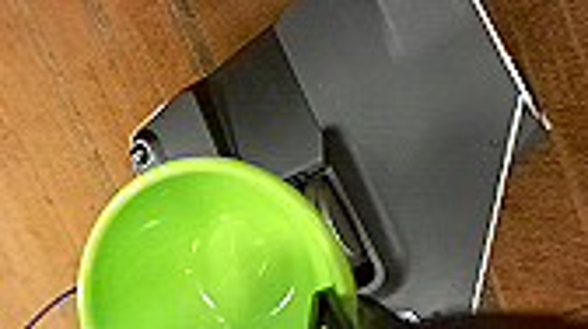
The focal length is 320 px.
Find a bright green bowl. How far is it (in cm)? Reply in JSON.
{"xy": [211, 253], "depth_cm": 16.3}
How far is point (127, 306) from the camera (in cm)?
14.8
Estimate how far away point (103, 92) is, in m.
1.030
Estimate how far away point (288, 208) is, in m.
0.138
